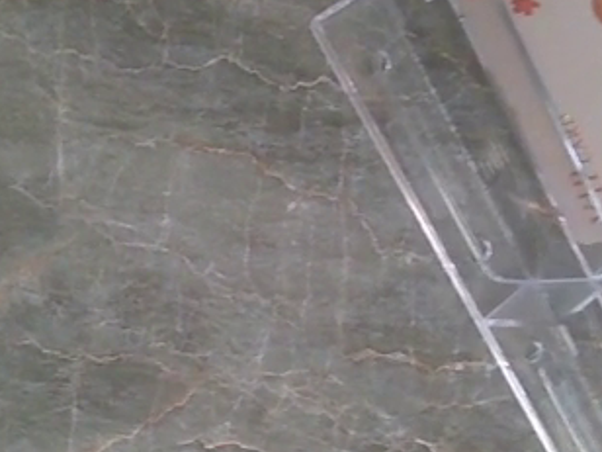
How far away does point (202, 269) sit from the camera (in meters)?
0.20

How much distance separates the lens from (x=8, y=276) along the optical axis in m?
0.18

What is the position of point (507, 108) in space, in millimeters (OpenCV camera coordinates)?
(60, -34, 228)

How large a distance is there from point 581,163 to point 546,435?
0.09 metres

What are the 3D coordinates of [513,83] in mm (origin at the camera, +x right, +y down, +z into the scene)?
(54, -36, 201)

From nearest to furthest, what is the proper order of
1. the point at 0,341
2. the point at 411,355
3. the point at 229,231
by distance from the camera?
the point at 0,341 → the point at 229,231 → the point at 411,355

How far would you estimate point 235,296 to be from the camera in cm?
20.1

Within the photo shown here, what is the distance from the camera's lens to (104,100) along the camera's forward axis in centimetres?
18.9

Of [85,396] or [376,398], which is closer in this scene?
[85,396]

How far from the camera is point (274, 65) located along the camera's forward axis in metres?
0.20

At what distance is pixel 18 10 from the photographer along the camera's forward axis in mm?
182

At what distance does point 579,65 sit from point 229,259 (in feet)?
0.32

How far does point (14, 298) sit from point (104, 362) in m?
0.03

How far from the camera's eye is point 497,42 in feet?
0.64

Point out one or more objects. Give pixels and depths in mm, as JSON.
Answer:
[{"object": "tray", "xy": [556, 306], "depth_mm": 239}]

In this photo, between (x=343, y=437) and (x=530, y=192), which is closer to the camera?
(x=343, y=437)

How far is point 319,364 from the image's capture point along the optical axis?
210mm

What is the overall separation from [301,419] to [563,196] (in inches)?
3.65
